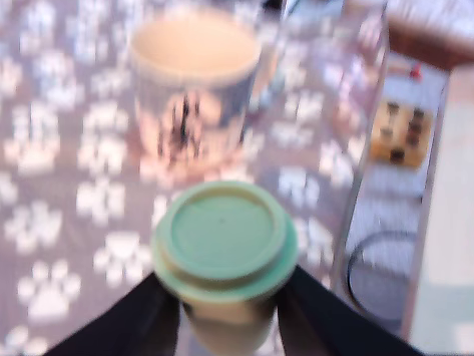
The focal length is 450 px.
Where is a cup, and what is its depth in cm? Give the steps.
Pixel: (225, 250)
Opposite edges: (187, 191), (271, 320)
Size in pixels = sqrt((271 - 187)^2 + (320 - 191)^2) = 154 px
Physical size: about 3.7 cm
Depth = focal length * physical size / size in pixels = 450 * 3.7 / 154 = 10.8 cm
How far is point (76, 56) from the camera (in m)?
0.40
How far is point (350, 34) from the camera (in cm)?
45.5
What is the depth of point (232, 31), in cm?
30.0
